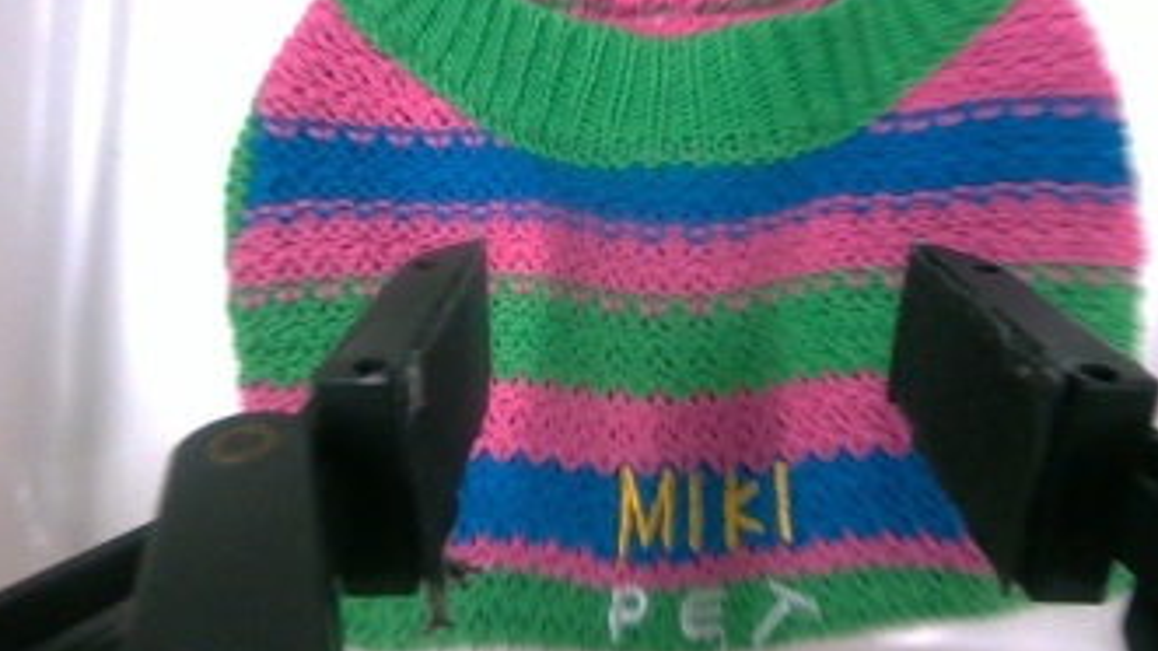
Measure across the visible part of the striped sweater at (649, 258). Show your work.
Actual size ≈ 15.3 cm
Edges: (233, 285), (1138, 227)
Apparent size = sqrt((1138 - 233)^2 + (285 - 227)^2) = 907 px
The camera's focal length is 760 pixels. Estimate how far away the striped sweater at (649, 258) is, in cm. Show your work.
Distance = focal length * actual size / apparent size = 760 * 15.3 / 907 = 12.8 cm
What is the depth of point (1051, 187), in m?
0.126
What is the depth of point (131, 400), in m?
0.153
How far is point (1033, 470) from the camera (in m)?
0.071
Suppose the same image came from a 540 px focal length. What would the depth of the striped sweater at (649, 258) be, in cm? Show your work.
Distance = focal length * actual size / apparent size = 540 * 15.3 / 907 = 9.1 cm
